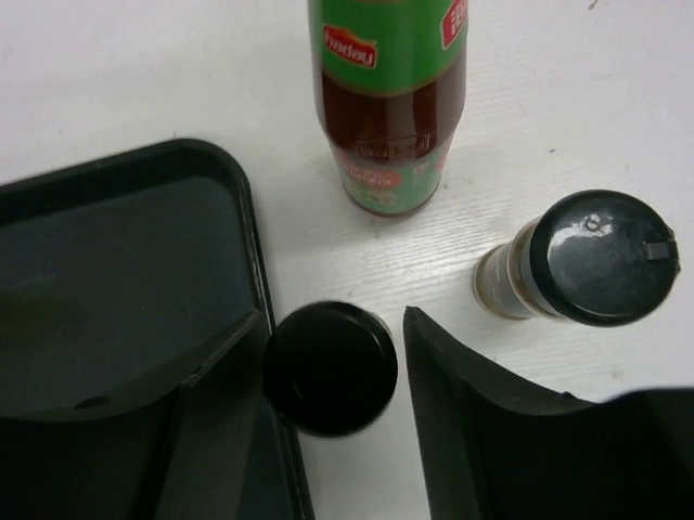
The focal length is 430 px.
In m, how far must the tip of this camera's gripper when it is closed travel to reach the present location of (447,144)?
0.079

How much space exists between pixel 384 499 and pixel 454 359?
0.159m

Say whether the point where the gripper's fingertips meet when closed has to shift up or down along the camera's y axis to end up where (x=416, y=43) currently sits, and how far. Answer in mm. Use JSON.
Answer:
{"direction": "up", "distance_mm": 70}

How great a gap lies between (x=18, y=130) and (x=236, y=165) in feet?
0.520

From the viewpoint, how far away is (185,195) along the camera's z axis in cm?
24.9

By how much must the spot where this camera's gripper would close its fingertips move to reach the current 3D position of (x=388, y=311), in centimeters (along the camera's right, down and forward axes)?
(2.6, 0.6, 8.1)

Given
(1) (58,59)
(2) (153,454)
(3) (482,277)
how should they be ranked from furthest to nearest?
(1) (58,59), (3) (482,277), (2) (153,454)

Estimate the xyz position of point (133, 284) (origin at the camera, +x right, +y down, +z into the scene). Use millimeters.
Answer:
(-124, 12, 245)

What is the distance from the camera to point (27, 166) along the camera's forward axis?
261mm

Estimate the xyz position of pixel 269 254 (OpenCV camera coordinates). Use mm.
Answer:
(-45, -5, 240)

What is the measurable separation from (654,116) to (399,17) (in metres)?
0.212

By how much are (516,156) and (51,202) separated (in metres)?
0.267

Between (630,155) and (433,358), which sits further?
(630,155)

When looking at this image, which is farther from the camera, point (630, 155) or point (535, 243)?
point (630, 155)

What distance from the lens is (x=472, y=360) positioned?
0.313ft

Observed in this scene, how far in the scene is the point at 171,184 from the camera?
0.249 m

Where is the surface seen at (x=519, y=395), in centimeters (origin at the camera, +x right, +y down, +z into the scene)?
(2.9, 2.3, 7.3)

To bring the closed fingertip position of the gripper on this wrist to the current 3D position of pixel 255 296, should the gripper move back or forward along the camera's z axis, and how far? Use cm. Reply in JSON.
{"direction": "forward", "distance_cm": 7.2}

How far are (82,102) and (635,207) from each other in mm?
299

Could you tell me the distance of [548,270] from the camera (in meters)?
0.126

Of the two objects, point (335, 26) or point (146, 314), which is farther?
point (146, 314)

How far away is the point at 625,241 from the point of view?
0.123 meters

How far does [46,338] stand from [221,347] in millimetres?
203

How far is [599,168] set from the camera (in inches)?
9.05

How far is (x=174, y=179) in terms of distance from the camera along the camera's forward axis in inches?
9.72

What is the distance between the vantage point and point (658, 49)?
0.772 ft

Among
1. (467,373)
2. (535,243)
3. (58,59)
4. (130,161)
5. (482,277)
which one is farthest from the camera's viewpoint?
(58,59)
